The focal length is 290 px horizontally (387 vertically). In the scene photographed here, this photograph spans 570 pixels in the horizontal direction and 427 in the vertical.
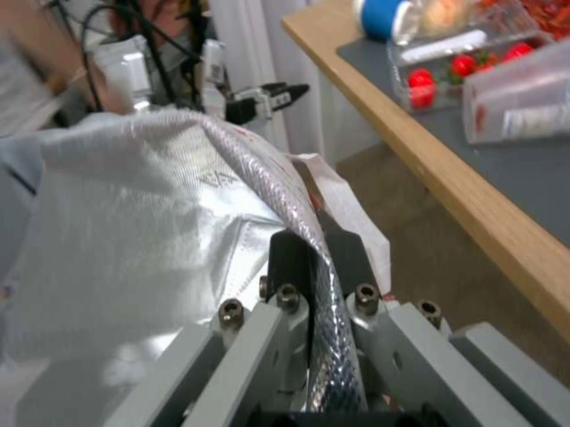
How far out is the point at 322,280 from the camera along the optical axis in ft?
0.327

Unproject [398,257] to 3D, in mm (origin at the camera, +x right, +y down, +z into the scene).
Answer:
(446, 127, 1132)

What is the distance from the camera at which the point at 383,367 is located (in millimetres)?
86

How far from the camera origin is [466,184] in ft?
0.956

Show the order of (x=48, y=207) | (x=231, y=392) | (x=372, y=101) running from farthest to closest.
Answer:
(x=372, y=101), (x=48, y=207), (x=231, y=392)

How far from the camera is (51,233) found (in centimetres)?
17.9

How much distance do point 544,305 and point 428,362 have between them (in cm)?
21.6

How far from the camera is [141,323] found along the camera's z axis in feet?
0.640

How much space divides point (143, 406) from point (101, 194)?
0.150m

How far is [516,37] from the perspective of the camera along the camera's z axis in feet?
1.276

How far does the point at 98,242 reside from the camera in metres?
0.187

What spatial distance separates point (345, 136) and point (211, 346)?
1.526 metres

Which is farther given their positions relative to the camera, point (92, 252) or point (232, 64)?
point (232, 64)

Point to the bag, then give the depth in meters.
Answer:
(148,238), 0.189 meters

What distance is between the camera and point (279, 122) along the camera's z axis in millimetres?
1299

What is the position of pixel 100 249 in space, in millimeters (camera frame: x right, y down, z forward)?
(-122, 17, 188)

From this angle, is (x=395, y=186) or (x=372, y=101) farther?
(x=395, y=186)

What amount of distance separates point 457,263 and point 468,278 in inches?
2.33
